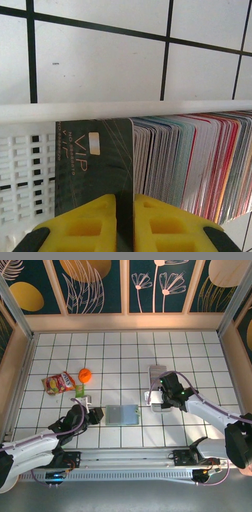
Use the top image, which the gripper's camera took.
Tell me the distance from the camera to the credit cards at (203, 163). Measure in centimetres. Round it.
Depth: 13 cm.
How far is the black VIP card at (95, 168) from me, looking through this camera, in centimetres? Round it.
Its depth is about 10 cm.
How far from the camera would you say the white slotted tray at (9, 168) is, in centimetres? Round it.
12 cm from the camera.
